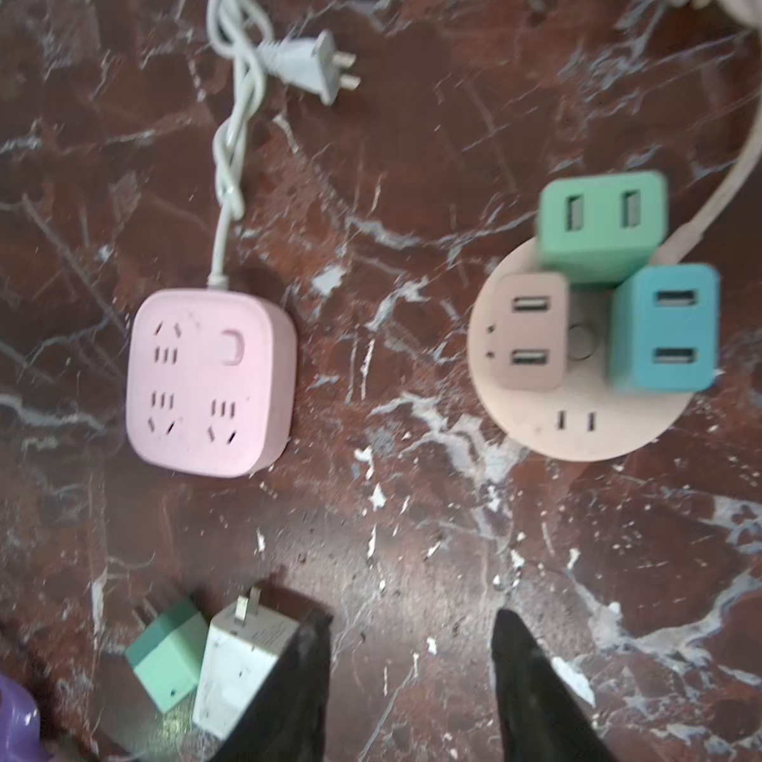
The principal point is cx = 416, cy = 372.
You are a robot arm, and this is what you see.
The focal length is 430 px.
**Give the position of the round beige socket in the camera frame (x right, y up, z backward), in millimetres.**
(79, -16, -194)

